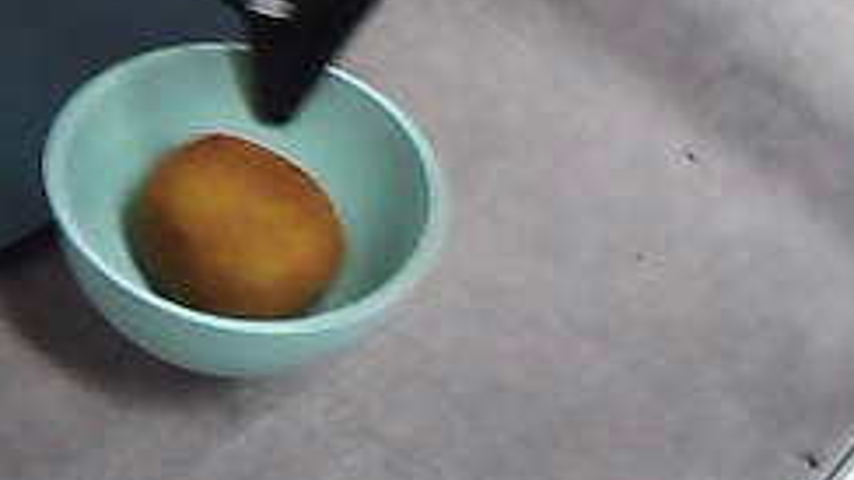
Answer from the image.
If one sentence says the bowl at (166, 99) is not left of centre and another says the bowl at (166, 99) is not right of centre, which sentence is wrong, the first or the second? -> the first
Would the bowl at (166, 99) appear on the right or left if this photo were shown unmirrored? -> left
